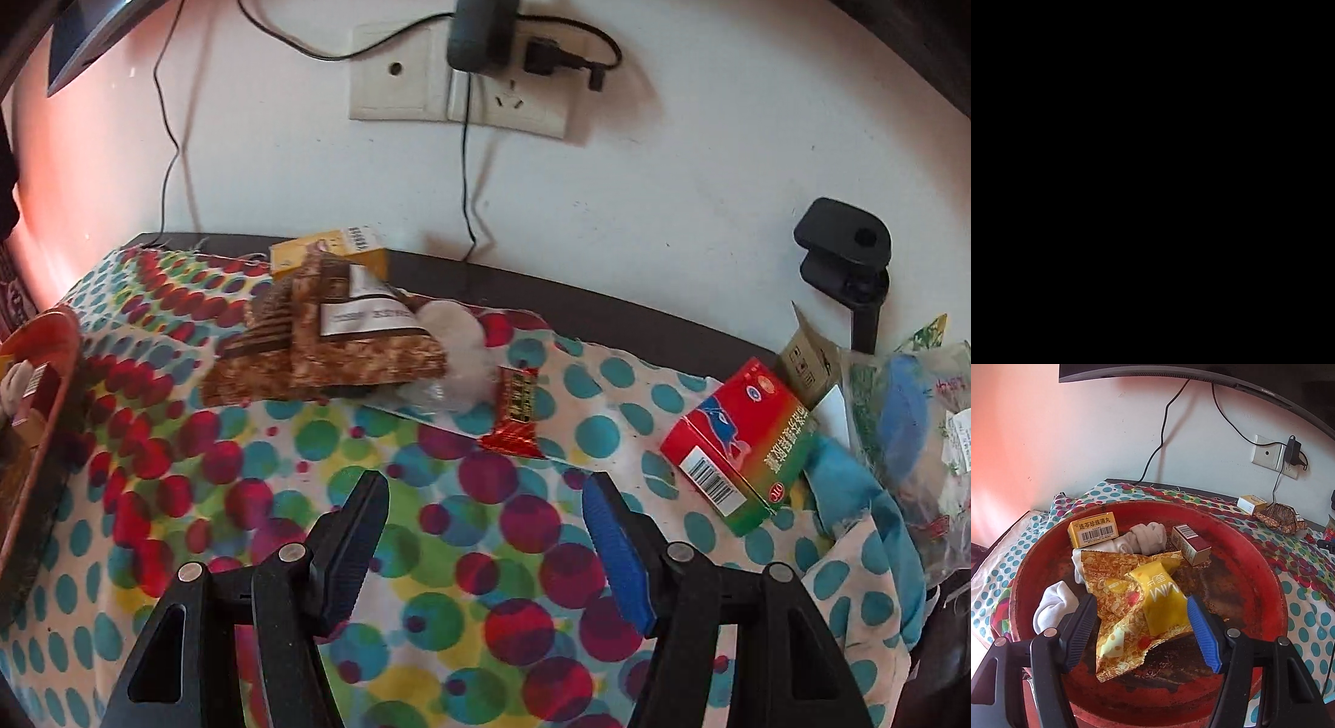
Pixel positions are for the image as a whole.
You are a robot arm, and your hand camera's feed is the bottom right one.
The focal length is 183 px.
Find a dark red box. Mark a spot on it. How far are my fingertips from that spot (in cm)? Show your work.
Where the fingertips would meet: at (1141, 595), depth ≈ 13.1 cm
Dark red box: at (1191, 544), depth ≈ 24.1 cm
Forward = object depth - fingertip depth = 24.1 - 13.1 = 11.0 cm
Right of the fingertips ≈ 6.7 cm
Down from the fingertips ≈ -3.9 cm
Total distance = √(forward² + right² + down²) = √(11.0² + 6.7² + (-3.9)²) = 13.5 cm
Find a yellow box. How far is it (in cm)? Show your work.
Position in the image: (1093, 529)
Opposite edges: (1088, 516), (1096, 543)
Span in the image = √((1096 - 1088)² + (543 - 516)²) = 28 px
Actual span ≈ 3.0 cm
Depth = focal length × actual span / span in the image = 183 × 3.0 / 28 = 19.6 cm
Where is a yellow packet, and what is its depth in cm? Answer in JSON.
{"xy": [1162, 603], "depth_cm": 13.1}
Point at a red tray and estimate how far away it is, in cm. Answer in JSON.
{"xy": [1257, 556], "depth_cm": 22.3}
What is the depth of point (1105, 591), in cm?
16.7
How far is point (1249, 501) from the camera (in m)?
0.38
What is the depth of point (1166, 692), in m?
0.12
